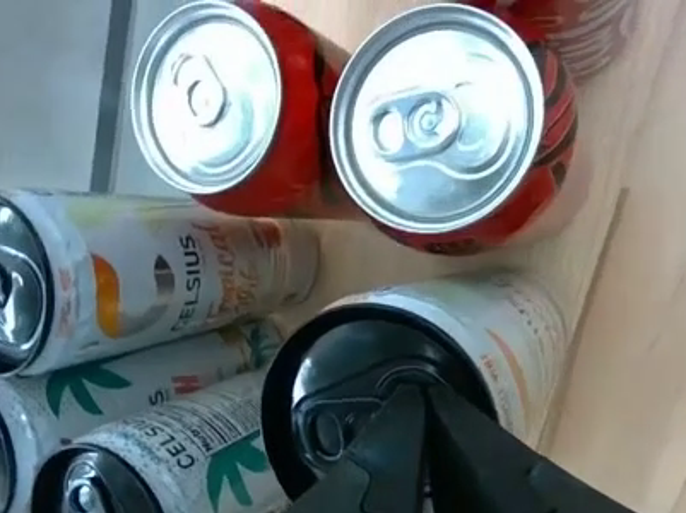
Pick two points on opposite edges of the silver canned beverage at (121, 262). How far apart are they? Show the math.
Actual size: about 5.1 cm
Endpoints: (116, 352), (125, 197)
Size in pixels = sqrt((125 - 116)^2 + (352 - 197)^2) = 155 px
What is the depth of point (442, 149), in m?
0.131
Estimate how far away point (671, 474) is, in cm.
27.7
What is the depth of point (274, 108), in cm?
14.9
